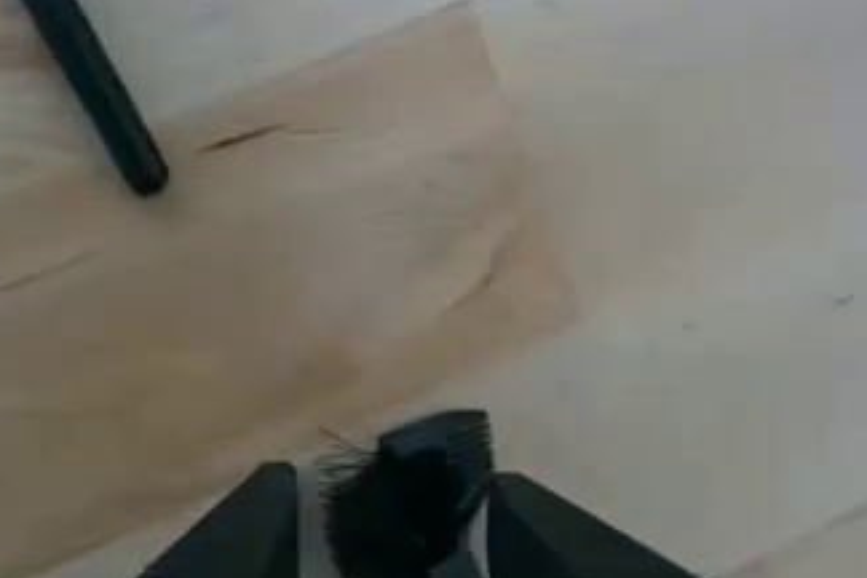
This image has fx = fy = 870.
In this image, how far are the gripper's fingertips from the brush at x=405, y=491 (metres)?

0.002 metres

